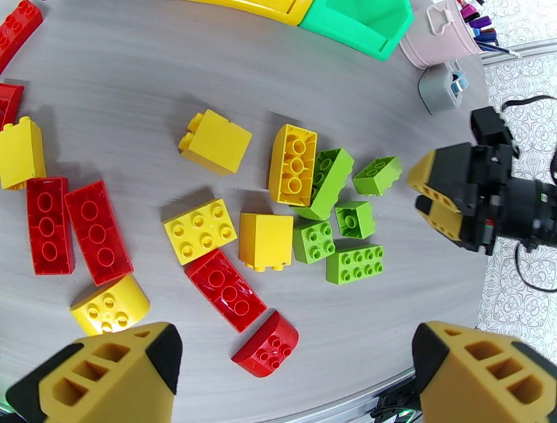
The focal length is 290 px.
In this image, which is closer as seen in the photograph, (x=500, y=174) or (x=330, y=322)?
(x=500, y=174)

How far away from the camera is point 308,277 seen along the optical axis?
27.8cm

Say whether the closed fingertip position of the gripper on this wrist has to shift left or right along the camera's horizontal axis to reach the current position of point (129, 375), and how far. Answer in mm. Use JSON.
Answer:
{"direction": "left", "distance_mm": 44}

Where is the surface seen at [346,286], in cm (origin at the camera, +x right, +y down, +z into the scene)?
(6.4, 8.7, 30.7)

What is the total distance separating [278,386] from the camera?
259 millimetres

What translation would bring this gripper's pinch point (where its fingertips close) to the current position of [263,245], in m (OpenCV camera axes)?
(-0.020, -0.019, 0.125)

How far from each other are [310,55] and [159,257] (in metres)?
0.245

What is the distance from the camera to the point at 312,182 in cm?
25.7

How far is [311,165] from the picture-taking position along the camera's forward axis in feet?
0.818

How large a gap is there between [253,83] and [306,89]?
0.059 metres

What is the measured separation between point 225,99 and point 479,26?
0.355m

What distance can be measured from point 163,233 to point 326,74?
0.745ft

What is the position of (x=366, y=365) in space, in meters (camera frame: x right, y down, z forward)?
(0.104, 0.209, 0.331)

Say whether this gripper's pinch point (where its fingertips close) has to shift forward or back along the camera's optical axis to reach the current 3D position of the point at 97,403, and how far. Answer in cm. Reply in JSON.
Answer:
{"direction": "back", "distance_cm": 4.9}

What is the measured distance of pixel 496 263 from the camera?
58.5 centimetres

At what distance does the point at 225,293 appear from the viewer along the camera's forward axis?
0.209 meters

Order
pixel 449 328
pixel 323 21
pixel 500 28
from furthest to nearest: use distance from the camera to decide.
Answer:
pixel 500 28 > pixel 323 21 > pixel 449 328

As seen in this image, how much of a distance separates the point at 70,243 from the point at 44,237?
2.2 centimetres

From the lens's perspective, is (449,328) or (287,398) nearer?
(449,328)

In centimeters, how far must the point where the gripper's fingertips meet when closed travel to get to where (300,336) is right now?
20.1

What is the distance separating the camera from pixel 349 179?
306mm

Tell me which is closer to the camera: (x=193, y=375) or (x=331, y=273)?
(x=193, y=375)

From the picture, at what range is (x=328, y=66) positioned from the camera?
0.962 feet

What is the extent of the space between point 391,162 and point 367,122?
6.0 cm

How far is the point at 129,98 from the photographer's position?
18.7cm

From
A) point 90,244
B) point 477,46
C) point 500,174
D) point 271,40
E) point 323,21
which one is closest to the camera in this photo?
point 90,244

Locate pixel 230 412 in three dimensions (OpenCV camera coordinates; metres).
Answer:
(-0.056, 0.203, 0.227)
